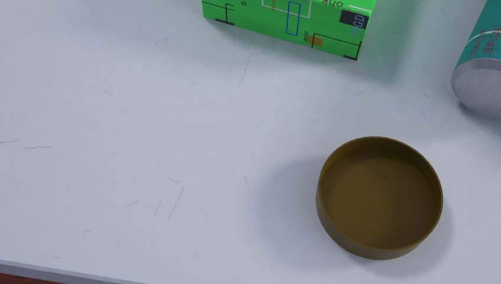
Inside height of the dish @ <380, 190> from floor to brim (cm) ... 1.4 centimeters
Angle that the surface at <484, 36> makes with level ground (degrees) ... 48 degrees
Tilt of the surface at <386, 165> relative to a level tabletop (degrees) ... 0 degrees
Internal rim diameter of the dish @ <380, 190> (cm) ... 6.9 centimeters
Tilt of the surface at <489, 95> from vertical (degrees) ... 0 degrees
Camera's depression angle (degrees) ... 62 degrees
